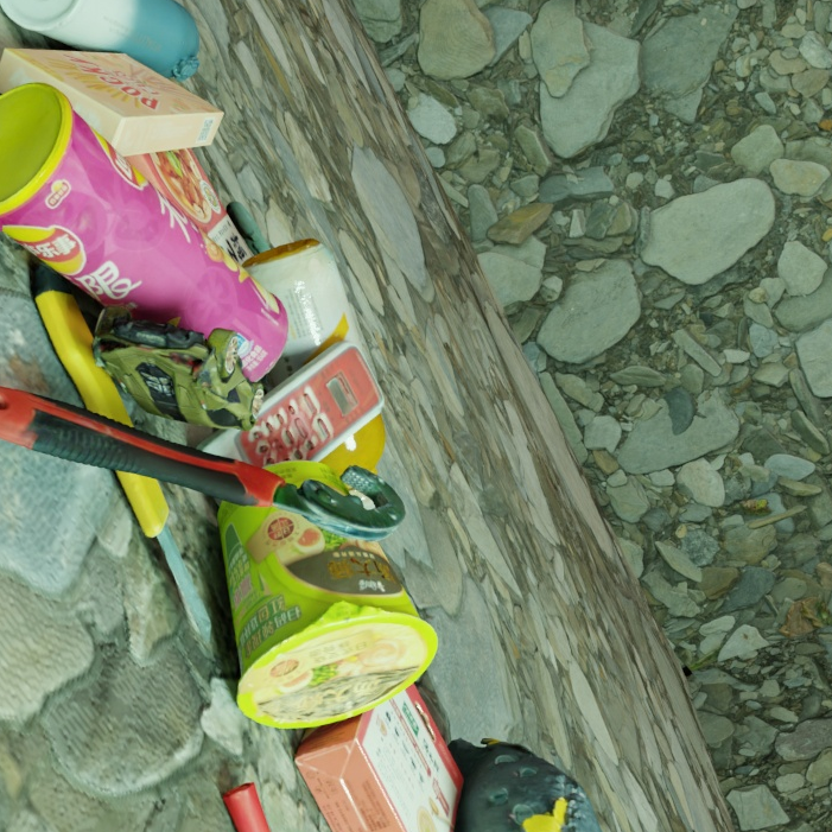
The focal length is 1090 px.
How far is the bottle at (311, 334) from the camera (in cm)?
74.8
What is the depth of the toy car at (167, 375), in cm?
58.8
